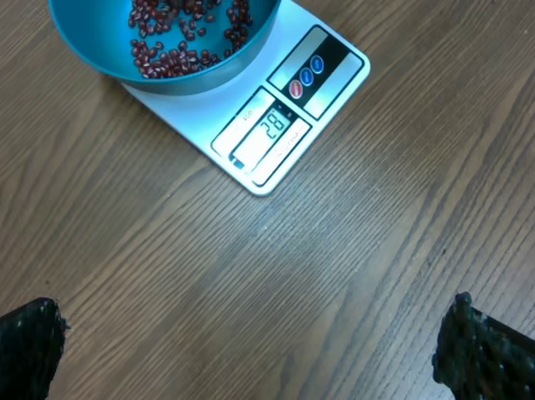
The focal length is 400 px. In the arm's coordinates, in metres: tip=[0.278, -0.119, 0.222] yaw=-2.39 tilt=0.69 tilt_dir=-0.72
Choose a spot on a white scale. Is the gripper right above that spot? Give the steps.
White scale: pixel (285, 95)
Going straight down, the gripper lands at: (280, 288)
Offset right in the picture ≈ 0.006 m
Offset up in the picture ≈ 0.156 m
Picture right, in the arm's axes = (cos(yaw), sin(yaw)) = (cos(-2.39), sin(-2.39)) = (-0.731, -0.683)
Picture up, in the arm's axes = (-sin(yaw), cos(yaw)) = (0.683, -0.731)
Move = offset right · picture right + offset up · picture up = 0.006 · (-0.731, -0.683) + 0.156 · (0.683, -0.731) = (0.102, -0.118) m
Target = tip + move = (0.278, -0.119) + (0.102, -0.118) = (0.380, -0.237) m
Distance to move = √(0.102² + (-0.118)²) = 0.156 m
Lined up (within 0.02 m)? 0.156 ≥ 0.02, so no
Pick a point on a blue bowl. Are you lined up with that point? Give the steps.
Blue bowl: pixel (84, 16)
Going straight down, the gripper lands at: (280, 288)
Offset right in the picture ≈ -0.144 m
Offset up in the picture ≈ 0.200 m
Picture right, in the arm's axes = (cos(yaw), sin(yaw)) = (cos(-2.39), sin(-2.39)) = (-0.731, -0.683)
Picture up, in the arm's axes = (-sin(yaw), cos(yaw)) = (0.683, -0.731)
Move = offset right · picture right + offset up · picture up = -0.144 · (-0.731, -0.683) + 0.200 · (0.683, -0.731) = (0.242, -0.048) m
Target = tip + move = (0.278, -0.119) + (0.242, -0.048) = (0.520, -0.167) m
Distance to move = √(0.242² + (-0.048)²) = 0.247 m
Lined up (within 0.02 m)? 0.247 ≥ 0.02, so no
